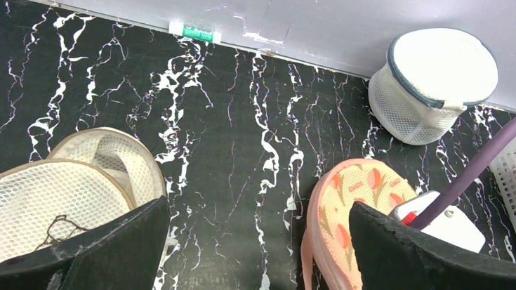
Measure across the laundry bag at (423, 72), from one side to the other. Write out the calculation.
Real size ≈ 14.8 cm
Edges: (395, 39), (458, 115)
Apparent size = √((458 - 395)² + (115 - 39)²) = 99 px
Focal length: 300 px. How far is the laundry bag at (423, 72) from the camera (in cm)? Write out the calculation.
Depth = focal length × real size / apparent size = 300 × 14.8 / 99 = 44.8 cm
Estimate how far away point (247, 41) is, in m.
0.496
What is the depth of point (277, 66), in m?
0.498
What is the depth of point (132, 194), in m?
0.319
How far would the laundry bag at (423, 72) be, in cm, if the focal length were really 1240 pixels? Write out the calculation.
Depth = focal length × real size / apparent size = 1240 × 14.8 / 99 = 185.4 cm
